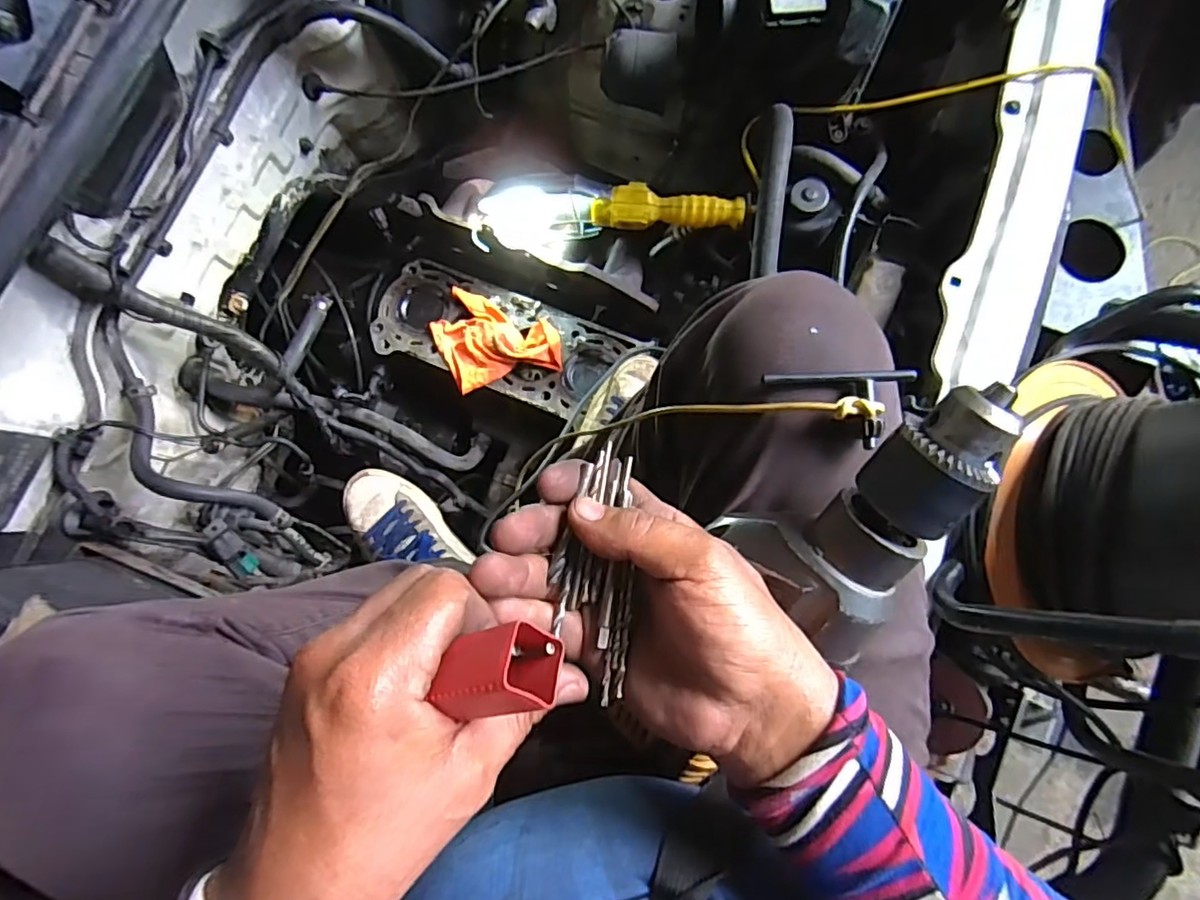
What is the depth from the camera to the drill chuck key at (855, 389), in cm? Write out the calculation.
Edge pixels: (761, 381), (917, 375)
True span parallel to the image plane ≈ 7.9 cm
Span in the image = √((917 − 761)² + (381 − 375)²) = 156 px
Focal length ≈ 590 px
Distance = focal length × true span ÷ span in the image = 590 × 7.9 ÷ 156 = 29.9 cm
